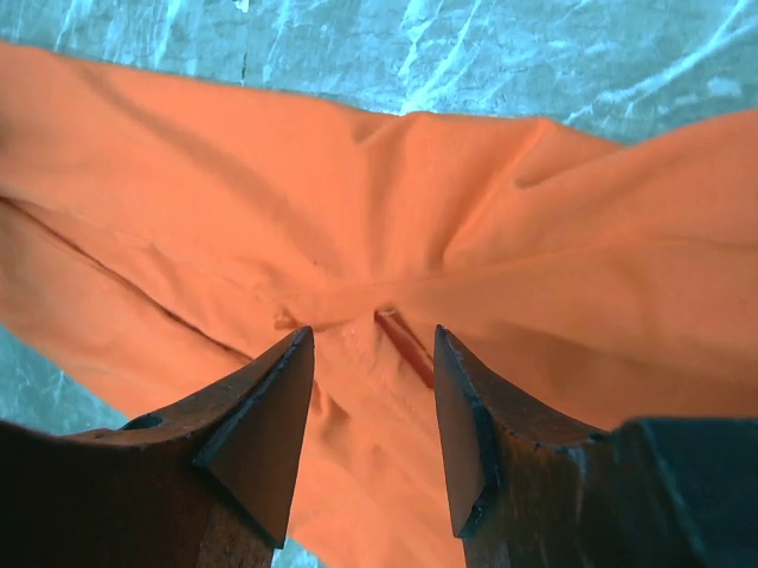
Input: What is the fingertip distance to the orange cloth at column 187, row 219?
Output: 16.5 cm
